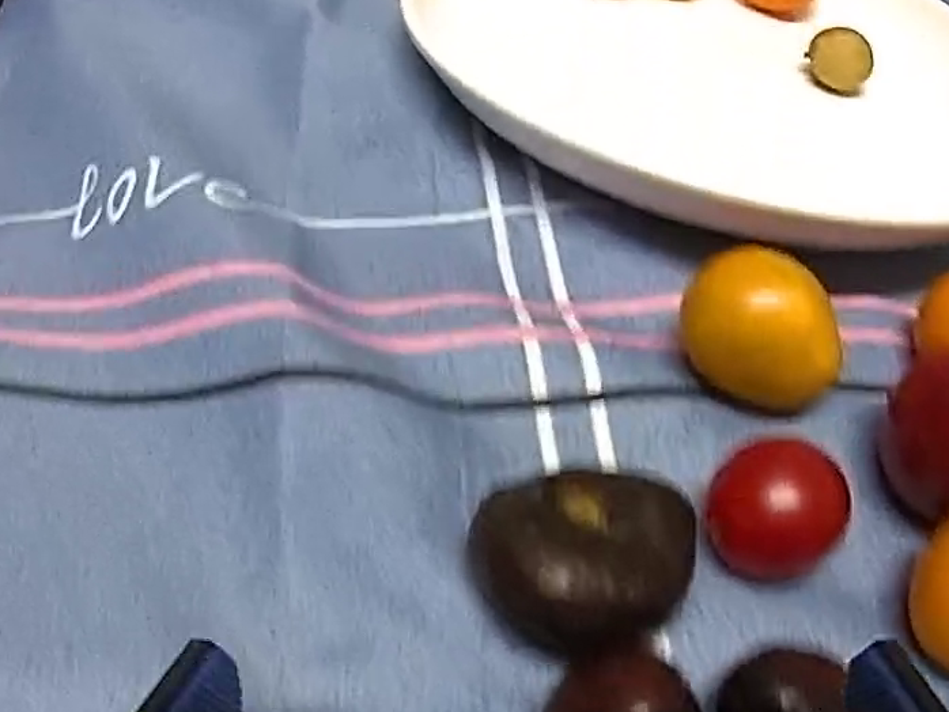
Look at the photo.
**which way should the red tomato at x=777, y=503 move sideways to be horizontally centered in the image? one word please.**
left

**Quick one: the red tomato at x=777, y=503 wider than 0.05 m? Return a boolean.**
false

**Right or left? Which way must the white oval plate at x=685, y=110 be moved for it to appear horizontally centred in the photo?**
left

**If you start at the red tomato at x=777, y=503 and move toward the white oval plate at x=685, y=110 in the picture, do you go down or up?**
up

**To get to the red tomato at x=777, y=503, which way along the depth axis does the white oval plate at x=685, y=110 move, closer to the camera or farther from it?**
closer

